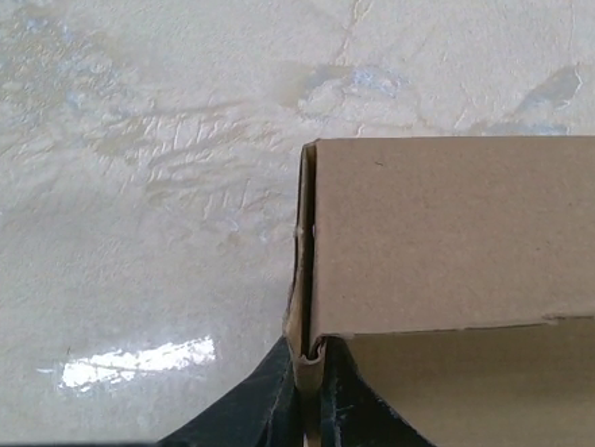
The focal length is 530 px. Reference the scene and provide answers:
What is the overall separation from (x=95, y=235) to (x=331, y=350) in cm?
11.8

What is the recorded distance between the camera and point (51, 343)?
192 mm

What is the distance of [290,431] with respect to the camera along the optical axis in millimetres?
104

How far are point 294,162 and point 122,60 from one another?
0.279ft

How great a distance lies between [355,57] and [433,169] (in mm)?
128

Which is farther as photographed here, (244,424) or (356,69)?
(356,69)

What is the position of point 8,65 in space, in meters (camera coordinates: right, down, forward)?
(-0.117, -0.064, 0.229)

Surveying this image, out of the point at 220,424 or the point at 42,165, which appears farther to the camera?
the point at 42,165

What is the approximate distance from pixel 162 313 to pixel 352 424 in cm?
12.4

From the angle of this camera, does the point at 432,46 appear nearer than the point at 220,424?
No

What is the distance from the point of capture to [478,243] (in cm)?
9.9

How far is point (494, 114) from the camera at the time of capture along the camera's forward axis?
0.21 m

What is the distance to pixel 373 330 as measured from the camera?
91 mm

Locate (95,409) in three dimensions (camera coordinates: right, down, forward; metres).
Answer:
(-0.070, 0.065, 0.184)

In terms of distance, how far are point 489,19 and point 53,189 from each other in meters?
0.19

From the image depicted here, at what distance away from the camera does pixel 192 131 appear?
0.709 feet

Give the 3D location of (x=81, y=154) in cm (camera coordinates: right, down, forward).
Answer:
(-8.4, -2.6, 21.5)

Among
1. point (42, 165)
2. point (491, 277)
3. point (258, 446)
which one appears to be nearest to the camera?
point (258, 446)

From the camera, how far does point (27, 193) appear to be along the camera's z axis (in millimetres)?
210

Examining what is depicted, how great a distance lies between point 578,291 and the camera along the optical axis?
9.2cm

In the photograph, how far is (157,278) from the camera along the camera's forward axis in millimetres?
197

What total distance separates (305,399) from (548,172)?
71 millimetres

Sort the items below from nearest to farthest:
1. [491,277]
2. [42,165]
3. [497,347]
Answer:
1. [491,277]
2. [497,347]
3. [42,165]
